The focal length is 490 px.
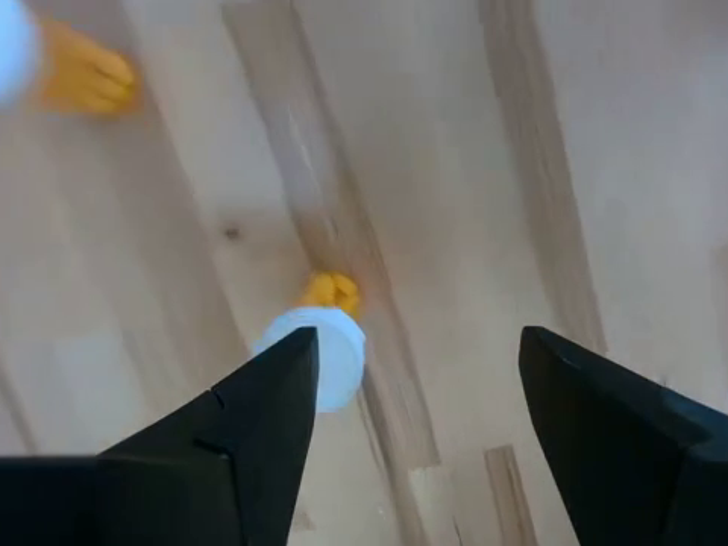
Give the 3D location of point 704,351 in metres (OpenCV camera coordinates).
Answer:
(0.128, 0.029, 0.178)

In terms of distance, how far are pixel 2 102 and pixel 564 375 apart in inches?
5.29

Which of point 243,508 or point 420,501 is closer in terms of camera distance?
point 243,508

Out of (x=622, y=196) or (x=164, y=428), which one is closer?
(x=164, y=428)

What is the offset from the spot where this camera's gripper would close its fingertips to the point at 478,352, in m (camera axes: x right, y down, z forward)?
(0.027, 0.011, 0.072)

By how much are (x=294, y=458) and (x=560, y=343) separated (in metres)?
0.054

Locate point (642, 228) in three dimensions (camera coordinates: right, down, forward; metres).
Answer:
(0.099, -0.016, 0.170)

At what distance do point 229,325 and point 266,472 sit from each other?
0.116 meters

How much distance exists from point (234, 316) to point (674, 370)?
165 mm

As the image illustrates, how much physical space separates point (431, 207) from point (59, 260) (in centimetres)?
13.3

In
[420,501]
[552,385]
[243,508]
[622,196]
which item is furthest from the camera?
[420,501]

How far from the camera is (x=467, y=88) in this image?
0.162 m

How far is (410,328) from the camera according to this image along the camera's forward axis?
179 millimetres

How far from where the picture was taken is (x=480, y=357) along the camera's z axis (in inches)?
7.12

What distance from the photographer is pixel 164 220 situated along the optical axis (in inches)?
6.86

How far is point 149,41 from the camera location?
162 millimetres

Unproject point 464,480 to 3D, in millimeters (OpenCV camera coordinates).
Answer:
(40, 81, 191)

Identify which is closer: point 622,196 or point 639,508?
point 639,508

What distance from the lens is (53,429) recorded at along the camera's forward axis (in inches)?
7.54

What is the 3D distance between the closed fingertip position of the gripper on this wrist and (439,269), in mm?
70

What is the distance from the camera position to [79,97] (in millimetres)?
144

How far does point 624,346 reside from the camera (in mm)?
179

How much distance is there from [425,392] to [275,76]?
123 mm

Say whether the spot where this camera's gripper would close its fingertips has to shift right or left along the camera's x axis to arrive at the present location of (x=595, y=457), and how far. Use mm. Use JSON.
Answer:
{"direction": "right", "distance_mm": 21}

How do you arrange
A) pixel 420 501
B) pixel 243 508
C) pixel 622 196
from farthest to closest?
pixel 420 501
pixel 622 196
pixel 243 508

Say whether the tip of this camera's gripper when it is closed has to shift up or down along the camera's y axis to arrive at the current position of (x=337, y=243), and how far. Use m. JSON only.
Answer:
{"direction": "up", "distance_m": 0.029}

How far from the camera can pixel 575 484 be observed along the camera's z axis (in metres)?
0.082
